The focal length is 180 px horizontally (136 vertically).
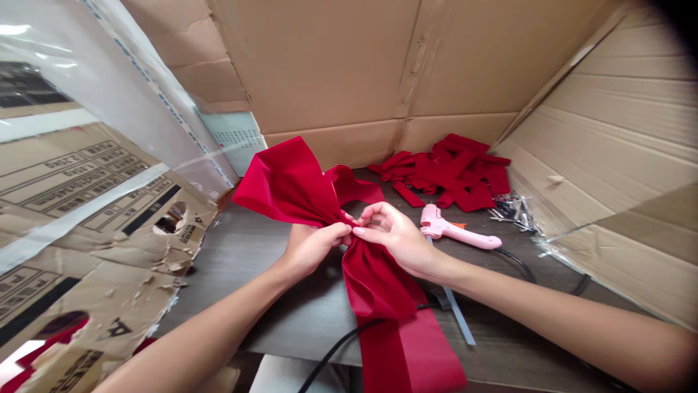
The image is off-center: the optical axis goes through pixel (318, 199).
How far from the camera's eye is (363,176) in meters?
0.525

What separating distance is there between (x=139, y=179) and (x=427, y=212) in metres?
0.503

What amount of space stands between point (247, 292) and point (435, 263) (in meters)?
0.204

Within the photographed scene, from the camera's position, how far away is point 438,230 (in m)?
0.300

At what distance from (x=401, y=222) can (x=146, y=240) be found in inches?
14.25

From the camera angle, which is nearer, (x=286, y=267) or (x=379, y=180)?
(x=286, y=267)

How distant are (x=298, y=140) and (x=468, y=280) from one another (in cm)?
26.1

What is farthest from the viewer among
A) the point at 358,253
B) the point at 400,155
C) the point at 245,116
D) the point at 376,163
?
the point at 376,163

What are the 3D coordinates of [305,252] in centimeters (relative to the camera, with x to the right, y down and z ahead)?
(-1.4, 7.8, 19.4)

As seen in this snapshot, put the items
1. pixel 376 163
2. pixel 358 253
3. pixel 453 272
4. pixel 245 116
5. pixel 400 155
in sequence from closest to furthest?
pixel 453 272 → pixel 358 253 → pixel 245 116 → pixel 400 155 → pixel 376 163

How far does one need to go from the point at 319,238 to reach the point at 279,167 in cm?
11.6

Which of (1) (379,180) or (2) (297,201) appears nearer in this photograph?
(2) (297,201)

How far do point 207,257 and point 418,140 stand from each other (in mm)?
617

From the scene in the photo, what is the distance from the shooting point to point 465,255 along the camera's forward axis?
28.0 centimetres

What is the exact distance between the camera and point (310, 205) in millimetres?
215

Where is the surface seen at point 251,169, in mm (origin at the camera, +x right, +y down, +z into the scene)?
(-66, -39, 174)

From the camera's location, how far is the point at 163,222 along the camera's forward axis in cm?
38.8

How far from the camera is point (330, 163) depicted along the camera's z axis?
52.1cm

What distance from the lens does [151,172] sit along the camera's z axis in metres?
0.300

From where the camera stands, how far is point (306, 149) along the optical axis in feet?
0.632

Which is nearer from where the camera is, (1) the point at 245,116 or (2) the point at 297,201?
(2) the point at 297,201

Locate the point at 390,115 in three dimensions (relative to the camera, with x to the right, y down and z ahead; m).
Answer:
(0.172, -0.263, 0.420)

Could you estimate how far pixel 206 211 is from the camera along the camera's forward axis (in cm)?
38.6
